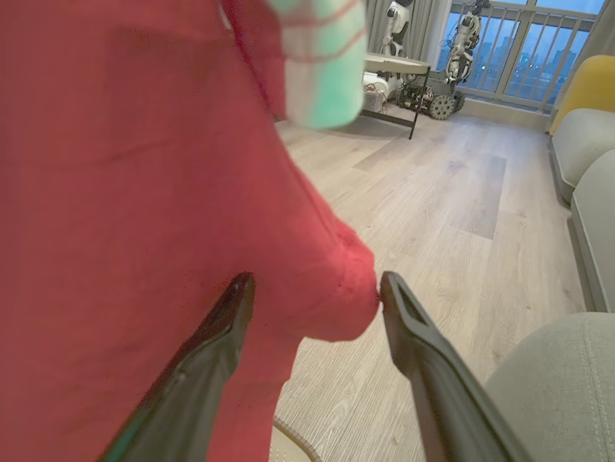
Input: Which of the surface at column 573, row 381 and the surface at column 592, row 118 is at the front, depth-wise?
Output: surface at column 573, row 381
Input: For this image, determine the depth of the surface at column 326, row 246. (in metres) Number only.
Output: 0.12
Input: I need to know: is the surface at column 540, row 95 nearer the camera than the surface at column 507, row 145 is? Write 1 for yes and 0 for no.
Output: 0
